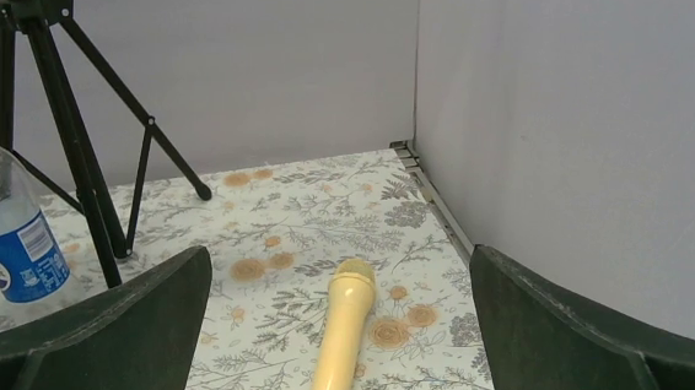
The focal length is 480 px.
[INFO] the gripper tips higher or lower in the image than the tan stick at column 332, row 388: higher
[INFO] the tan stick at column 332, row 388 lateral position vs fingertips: left by 0.9 cm
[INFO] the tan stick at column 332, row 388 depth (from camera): 39.0 cm
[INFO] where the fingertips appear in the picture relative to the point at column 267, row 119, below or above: below
